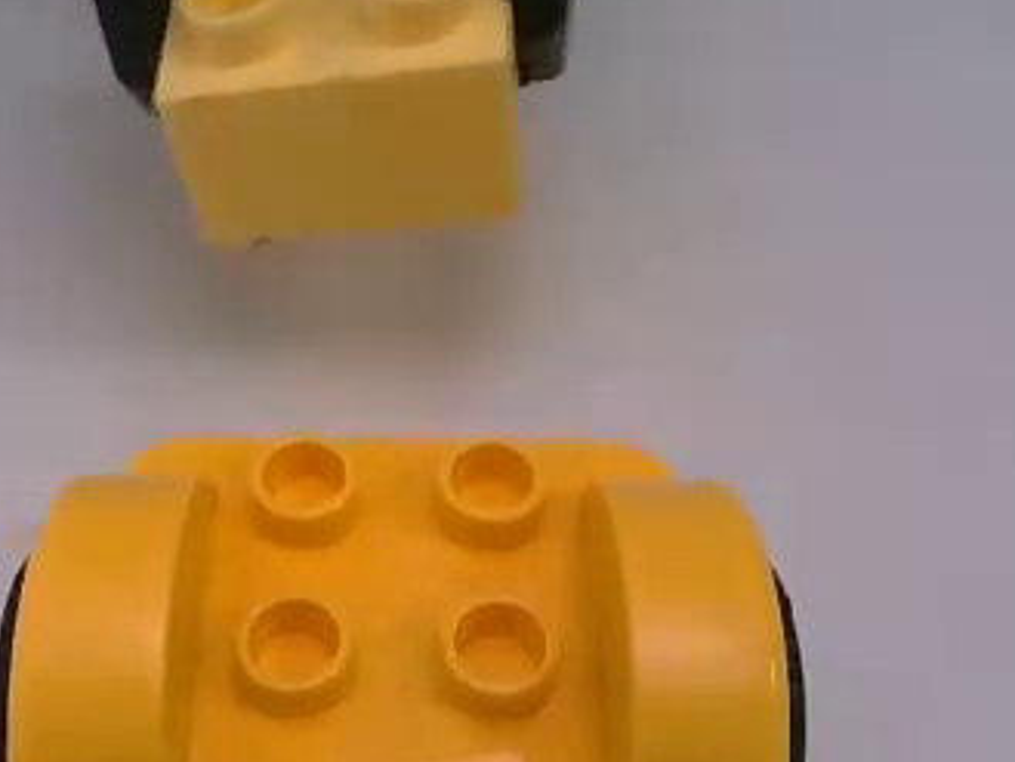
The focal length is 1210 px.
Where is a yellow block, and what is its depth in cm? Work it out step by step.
Position in the image: (334, 91)
Edges: (163, 55), (510, 23)
Apparent span = sqrt((510 - 163)**2 + (55 - 23)**2) = 348 px
Actual span ~ 3.1 cm
Distance = focal length * actual span / apparent span = 1210 * 3.1 / 348 = 10.8 cm
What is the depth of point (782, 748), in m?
0.081
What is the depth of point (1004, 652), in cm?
12.0
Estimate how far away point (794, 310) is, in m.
0.145
